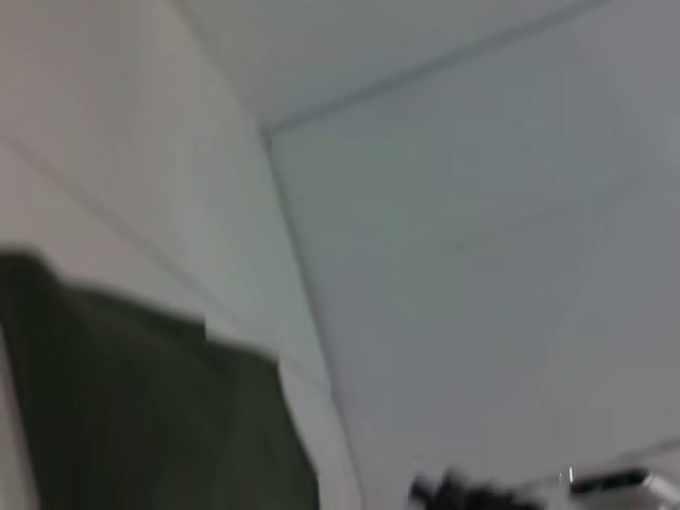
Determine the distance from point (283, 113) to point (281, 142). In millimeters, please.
Approximately 67 millimeters.

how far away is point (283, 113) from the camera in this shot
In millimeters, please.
Approximately 1230 millimeters.

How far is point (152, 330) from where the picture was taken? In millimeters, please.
Approximately 445 millimeters.

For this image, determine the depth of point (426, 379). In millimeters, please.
Approximately 935 millimeters.

